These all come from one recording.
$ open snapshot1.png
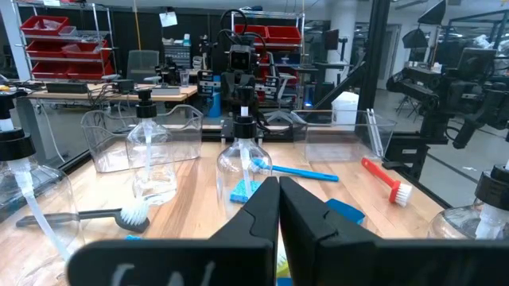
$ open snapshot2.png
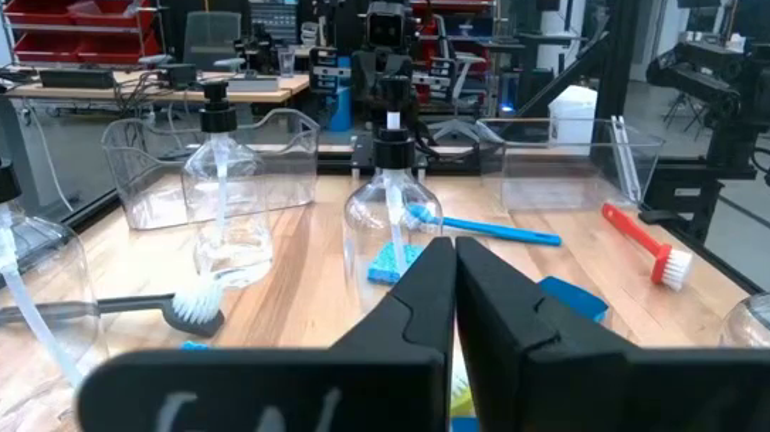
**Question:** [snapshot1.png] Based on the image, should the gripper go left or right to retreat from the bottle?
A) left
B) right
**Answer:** B)

